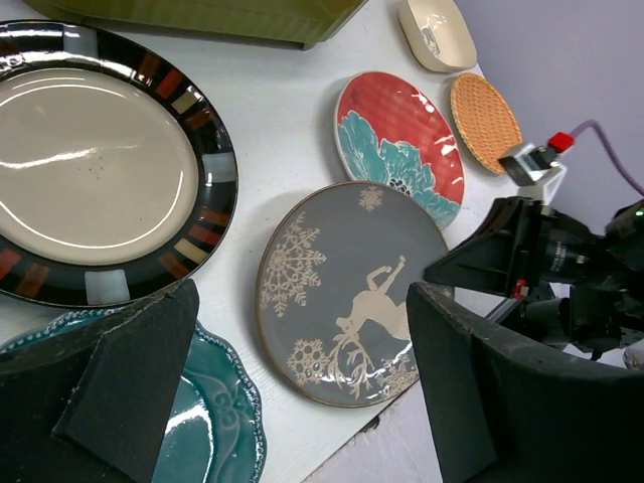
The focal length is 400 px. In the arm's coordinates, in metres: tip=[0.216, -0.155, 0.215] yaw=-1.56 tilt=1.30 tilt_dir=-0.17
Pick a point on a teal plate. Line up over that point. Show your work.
Teal plate: pixel (215, 440)
Spot straight below the gripper: (166, 342)
Error right in the picture: about 0.043 m
Error up in the picture: about -0.069 m
Picture right, in the arm's axes = (cos(yaw), sin(yaw)) = (cos(-1.56), sin(-1.56)) = (0.011, -1.000)
Picture up, in the arm's axes = (-sin(yaw), cos(yaw)) = (1.000, 0.011)
Move = error right * picture right + error up * picture up = 0.043 * (0.011, -1.000) + (-0.069) * (1.000, 0.011) = (-0.069, -0.044) m
Goal = tip + move = (0.216, -0.155) + (-0.069, -0.044) = (0.147, -0.199) m
Length of the move = sqrt((-0.069)^2 + (-0.044)^2) = 0.082 m
Lined up already (within 0.02 m)? 0.082 >= 0.02, so no
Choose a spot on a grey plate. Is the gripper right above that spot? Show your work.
Grey plate: pixel (343, 259)
Spot straight below the gripper: (166, 342)
Error right in the picture: about 0.151 m
Error up in the picture: about 0.089 m
Picture right, in the arm's axes = (cos(yaw), sin(yaw)) = (cos(-1.56), sin(-1.56)) = (0.011, -1.000)
Picture up, in the arm's axes = (-sin(yaw), cos(yaw)) = (1.000, 0.011)
Move = error right * picture right + error up * picture up = 0.151 * (0.011, -1.000) + 0.089 * (1.000, 0.011) = (0.091, -0.150) m
Goal = tip + move = (0.216, -0.155) + (0.091, -0.150) = (0.307, -0.305) m
Length of the move = sqrt(0.091^2 + (-0.150)^2) = 0.175 m
Lined up (within 0.02 m)? 0.175 >= 0.02, so no
